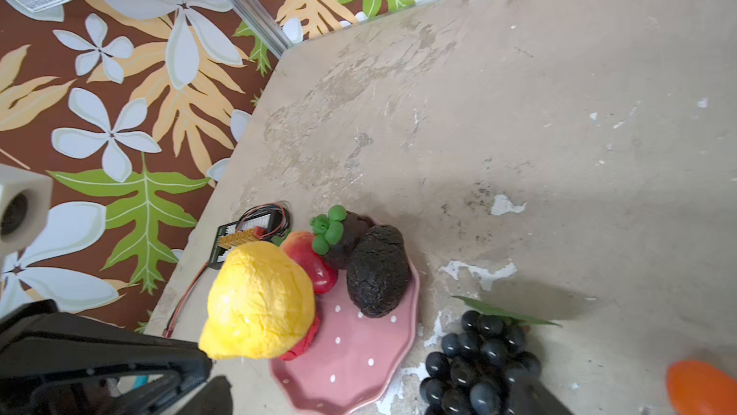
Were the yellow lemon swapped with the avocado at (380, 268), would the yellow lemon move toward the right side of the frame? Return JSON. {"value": "yes"}
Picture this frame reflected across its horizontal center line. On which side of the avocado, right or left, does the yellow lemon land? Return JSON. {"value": "left"}
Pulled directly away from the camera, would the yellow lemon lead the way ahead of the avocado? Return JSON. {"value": "no"}
